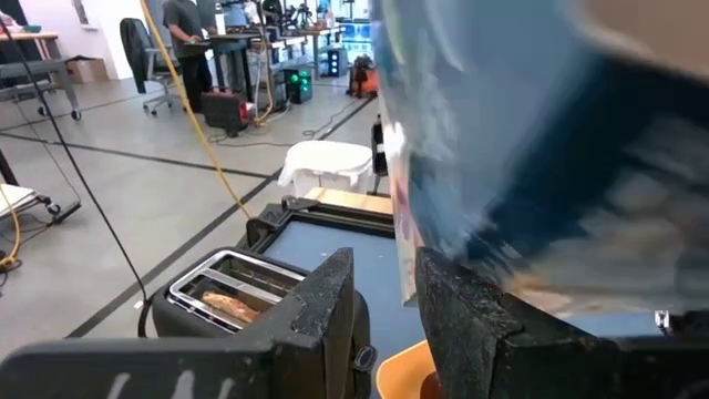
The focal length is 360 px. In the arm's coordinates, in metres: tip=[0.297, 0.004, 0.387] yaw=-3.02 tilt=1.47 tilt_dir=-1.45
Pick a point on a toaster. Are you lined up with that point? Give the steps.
Toaster: pixel (227, 290)
Spot straight below the gripper: below the picture
Error right in the picture: about -0.155 m
Error up in the picture: about 0.232 m
Picture right, in the arm's axes = (cos(yaw), sin(yaw)) = (cos(-3.02), sin(-3.02)) = (-0.993, -0.121)
Picture up, in the arm's axes = (-sin(yaw), cos(yaw)) = (0.121, -0.993)
Move = error right * picture right + error up * picture up = -0.155 * (-0.993, -0.121) + 0.232 * (0.121, -0.993) = (0.182, -0.212) m
New position = tip + move = (0.297, 0.004) + (0.182, -0.212) = (0.479, -0.208) m
Distance to move = sqrt(0.182^2 + (-0.212)^2) = 0.279 m
Lined up (within 0.02 m)? 0.279 >= 0.02, so no
